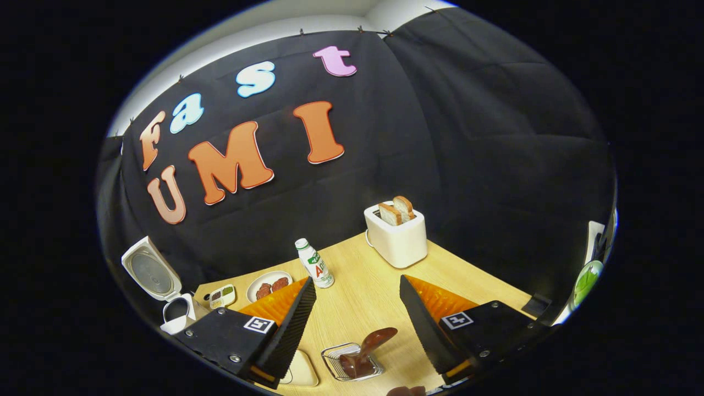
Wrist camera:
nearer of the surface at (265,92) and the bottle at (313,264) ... the bottle at (313,264)
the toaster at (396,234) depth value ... 43 cm
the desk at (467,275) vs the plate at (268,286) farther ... the plate
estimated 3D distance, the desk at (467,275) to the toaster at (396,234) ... 24 cm
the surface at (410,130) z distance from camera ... 82 cm
